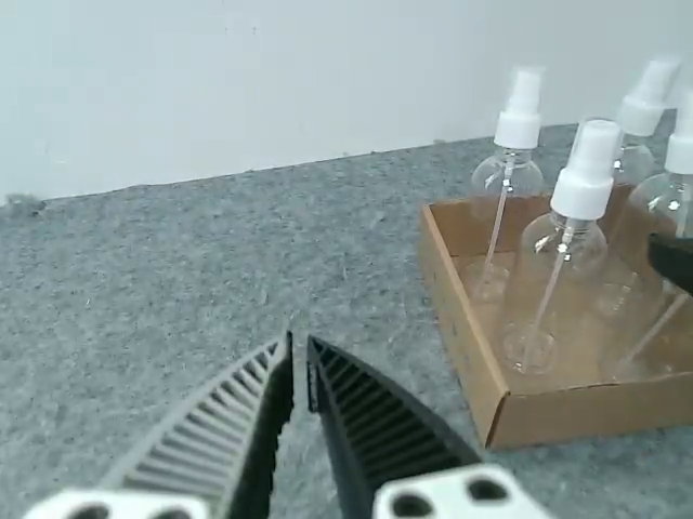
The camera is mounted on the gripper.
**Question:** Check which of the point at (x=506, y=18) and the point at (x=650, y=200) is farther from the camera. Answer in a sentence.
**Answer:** That would be the point at (x=506, y=18).

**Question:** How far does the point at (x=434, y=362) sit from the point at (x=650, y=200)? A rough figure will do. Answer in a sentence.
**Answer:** That's roughly 6 inches.

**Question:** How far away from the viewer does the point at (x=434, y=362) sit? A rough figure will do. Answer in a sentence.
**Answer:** It's roughly 13 inches from the lens.

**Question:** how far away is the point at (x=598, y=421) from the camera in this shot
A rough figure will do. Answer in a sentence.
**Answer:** The camera is 10 inches from the point at (x=598, y=421).

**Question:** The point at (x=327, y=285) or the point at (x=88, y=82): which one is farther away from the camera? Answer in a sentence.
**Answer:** That's the point at (x=88, y=82).

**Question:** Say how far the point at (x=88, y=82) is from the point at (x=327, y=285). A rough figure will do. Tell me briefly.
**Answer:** approx 12 inches

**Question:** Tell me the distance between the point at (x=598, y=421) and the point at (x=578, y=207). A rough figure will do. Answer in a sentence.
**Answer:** It's about 4 inches.

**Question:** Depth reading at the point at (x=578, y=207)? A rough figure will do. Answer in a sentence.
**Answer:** I'd estimate 9 inches.

